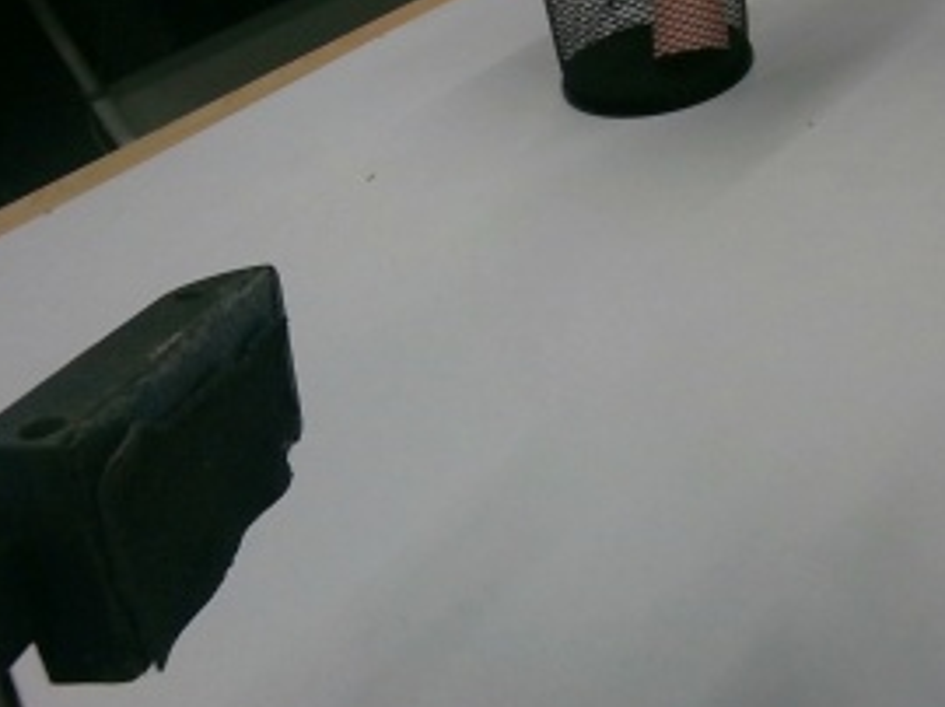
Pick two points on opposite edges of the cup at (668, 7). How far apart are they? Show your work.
Real size ≈ 8.2 cm
Opposite edges: (548, 17), (747, 2)
Size in pixels = sqrt((747 - 548)^2 + (17 - 2)^2) = 200 px
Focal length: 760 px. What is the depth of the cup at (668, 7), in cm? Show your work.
Distance from the camera = focal length * real size / size in pixels = 760 * 8.2 / 200 = 31.2 cm
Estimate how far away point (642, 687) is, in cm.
14.0
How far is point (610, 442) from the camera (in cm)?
18.5
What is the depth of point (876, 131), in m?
0.27
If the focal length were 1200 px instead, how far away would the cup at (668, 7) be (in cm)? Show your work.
Distance from the camera = focal length * real size / size in pixels = 1200 * 8.2 / 200 = 49.2 cm
